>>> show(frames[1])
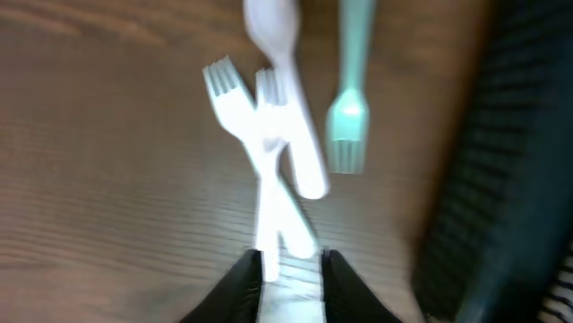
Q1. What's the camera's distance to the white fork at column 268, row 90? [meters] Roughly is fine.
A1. ~0.21m

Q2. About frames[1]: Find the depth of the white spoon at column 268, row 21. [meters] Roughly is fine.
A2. ~0.20m

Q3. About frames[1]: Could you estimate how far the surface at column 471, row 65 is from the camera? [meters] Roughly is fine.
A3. ~0.21m

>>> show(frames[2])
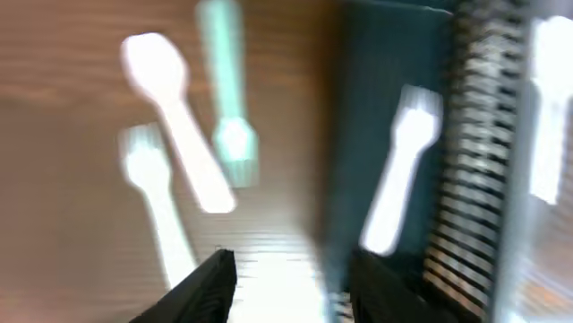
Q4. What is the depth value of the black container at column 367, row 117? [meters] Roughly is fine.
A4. ~0.27m

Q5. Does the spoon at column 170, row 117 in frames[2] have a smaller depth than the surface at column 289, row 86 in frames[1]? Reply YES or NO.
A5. NO

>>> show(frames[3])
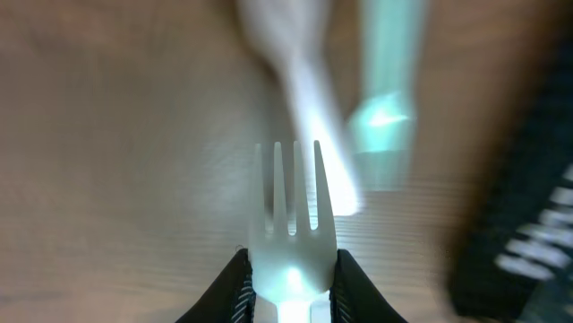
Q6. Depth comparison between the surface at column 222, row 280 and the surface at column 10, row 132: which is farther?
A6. the surface at column 10, row 132

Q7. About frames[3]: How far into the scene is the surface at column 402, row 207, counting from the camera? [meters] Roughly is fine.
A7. ~0.20m

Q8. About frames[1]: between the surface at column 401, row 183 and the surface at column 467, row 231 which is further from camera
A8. the surface at column 401, row 183

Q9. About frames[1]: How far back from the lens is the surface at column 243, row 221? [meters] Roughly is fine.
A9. ~0.23m

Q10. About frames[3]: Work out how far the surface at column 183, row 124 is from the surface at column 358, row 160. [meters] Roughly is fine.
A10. ~0.11m

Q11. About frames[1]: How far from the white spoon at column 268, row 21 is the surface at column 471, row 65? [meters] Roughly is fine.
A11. ~0.15m

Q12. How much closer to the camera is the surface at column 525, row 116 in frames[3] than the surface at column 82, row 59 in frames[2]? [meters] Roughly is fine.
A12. 0.07m

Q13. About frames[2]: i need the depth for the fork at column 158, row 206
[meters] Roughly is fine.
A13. ~0.26m

